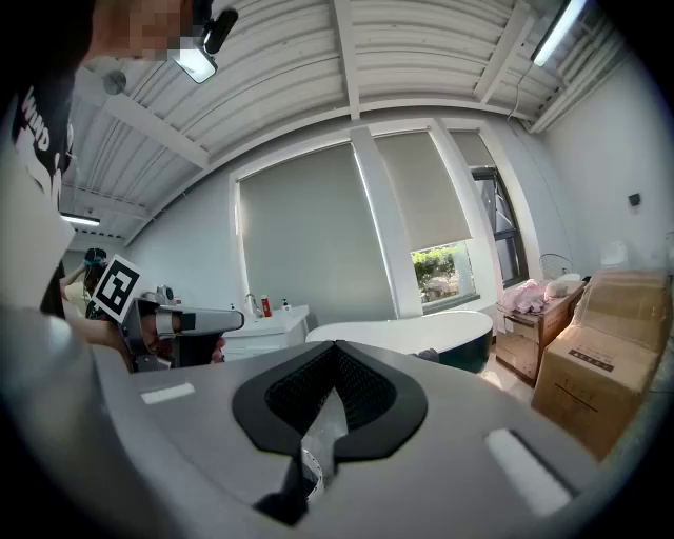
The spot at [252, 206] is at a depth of 1.75m.
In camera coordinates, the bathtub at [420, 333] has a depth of 1.20m.
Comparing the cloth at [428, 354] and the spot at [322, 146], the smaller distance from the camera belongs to the cloth at [428, 354].
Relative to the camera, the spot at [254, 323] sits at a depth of 1.18m.
